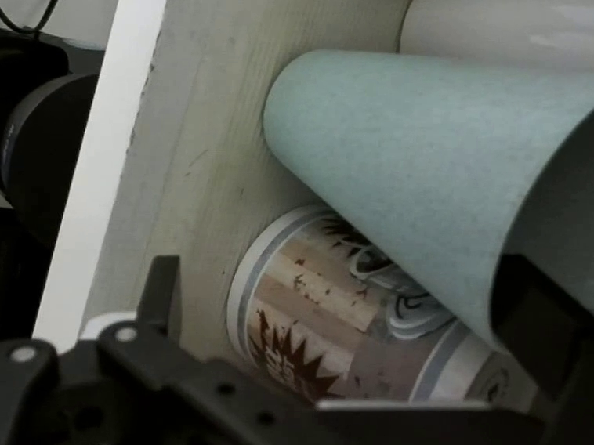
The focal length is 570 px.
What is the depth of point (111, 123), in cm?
22.5
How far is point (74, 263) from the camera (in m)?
0.24
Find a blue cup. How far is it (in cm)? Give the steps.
Position in the image: (444, 165)
Edges: (456, 316), (479, 64)
Apparent span = sqrt((479 - 456)**2 + (316 - 64)**2) = 253 px
Physical span ~ 7.7 cm
Distance from the camera = focal length * physical span / apparent span = 570 * 7.7 / 253 = 17.3 cm
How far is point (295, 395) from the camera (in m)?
0.26
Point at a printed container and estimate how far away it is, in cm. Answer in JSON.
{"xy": [344, 307], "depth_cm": 23.0}
